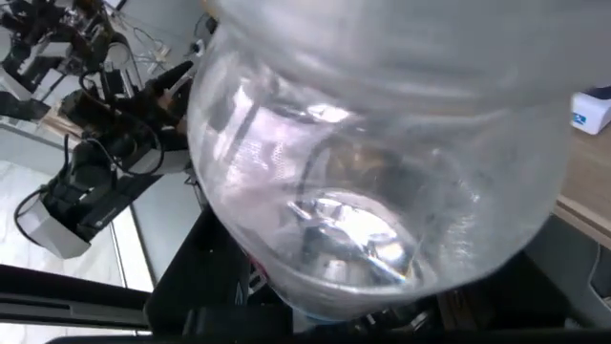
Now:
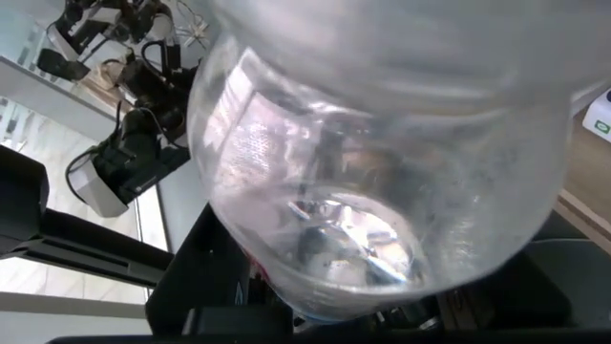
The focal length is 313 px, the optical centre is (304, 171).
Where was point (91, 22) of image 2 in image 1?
[40, 58]
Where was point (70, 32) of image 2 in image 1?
[19, 71]
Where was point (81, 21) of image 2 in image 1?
[30, 58]
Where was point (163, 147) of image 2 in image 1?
[119, 177]
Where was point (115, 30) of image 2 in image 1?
[70, 63]
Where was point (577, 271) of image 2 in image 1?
[550, 246]
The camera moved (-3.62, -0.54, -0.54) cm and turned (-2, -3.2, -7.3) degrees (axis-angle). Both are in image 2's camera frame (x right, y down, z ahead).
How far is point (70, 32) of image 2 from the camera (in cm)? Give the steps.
In image 1: (19, 71)
Lens distortion: small
Without the rotation = (19, 71) rotated by (2, 3.2, 7.3) degrees = (61, 30)
Shift in x = 61 - 70 = -9 px, too small to triangulate
Depth by eye: about 136.5 cm
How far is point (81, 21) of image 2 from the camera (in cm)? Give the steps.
In image 1: (30, 58)
Lens distortion: small
Without the rotation = (30, 58) rotated by (2, 3.2, 7.3) degrees = (72, 19)
Shift in x = 72 - 81 = -9 px, too small to triangulate
Depth by eye: about 135.6 cm
